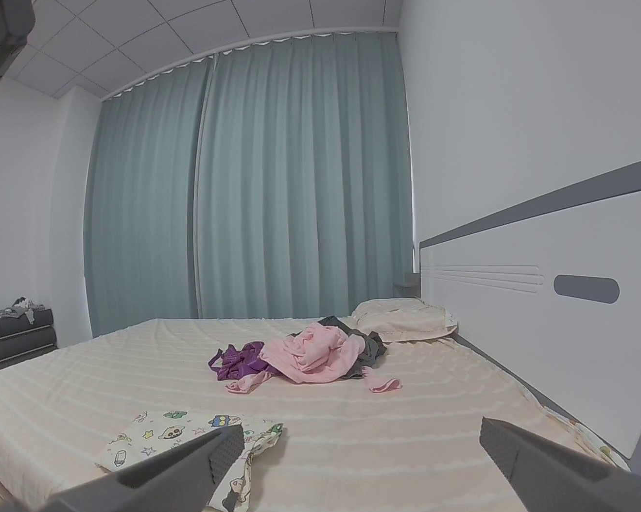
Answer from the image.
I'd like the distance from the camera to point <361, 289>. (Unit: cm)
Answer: About 187.0 centimetres
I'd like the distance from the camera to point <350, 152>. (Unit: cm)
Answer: About 189.5 centimetres
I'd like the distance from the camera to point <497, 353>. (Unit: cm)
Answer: About 56.6 centimetres
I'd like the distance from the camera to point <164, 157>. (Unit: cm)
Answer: About 209.1 centimetres
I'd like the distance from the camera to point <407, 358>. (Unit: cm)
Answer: About 74.9 centimetres
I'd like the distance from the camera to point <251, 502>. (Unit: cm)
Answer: About 23.9 centimetres
